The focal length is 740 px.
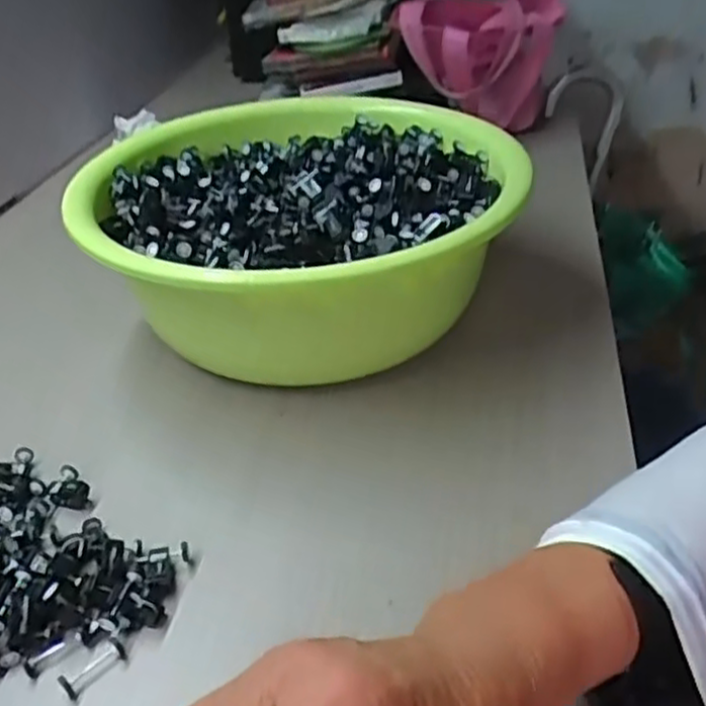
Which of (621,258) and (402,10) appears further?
(621,258)

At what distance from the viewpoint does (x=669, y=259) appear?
1019 mm

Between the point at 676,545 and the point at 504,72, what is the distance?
0.890 m

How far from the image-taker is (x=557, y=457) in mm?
554

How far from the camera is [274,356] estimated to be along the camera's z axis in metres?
0.469

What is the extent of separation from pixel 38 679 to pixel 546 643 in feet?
0.788

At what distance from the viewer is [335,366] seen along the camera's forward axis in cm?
49.2

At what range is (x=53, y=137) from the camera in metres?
0.969

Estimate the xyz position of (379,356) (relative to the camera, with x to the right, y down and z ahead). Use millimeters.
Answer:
(18, 2, 498)

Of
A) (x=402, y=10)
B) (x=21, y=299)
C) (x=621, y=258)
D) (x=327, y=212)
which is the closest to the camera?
(x=327, y=212)

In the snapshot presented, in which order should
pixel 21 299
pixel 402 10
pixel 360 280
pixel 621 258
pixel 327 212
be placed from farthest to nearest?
pixel 621 258 > pixel 402 10 > pixel 21 299 > pixel 327 212 > pixel 360 280

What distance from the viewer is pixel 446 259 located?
0.439 metres

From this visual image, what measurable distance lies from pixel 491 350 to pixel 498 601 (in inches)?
11.48

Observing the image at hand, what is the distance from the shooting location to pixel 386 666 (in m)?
0.209

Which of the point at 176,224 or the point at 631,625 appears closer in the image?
the point at 631,625

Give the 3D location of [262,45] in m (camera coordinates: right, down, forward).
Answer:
(-0.117, -0.398, 0.954)

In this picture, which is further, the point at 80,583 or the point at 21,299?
the point at 21,299

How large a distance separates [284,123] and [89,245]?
0.271m

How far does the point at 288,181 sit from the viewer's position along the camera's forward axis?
1.835 ft

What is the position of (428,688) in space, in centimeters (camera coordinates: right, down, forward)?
(2.1, 9.5, 20.9)

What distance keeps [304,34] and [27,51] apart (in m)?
0.335

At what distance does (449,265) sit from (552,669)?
0.256 meters

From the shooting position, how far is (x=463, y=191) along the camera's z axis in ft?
1.697
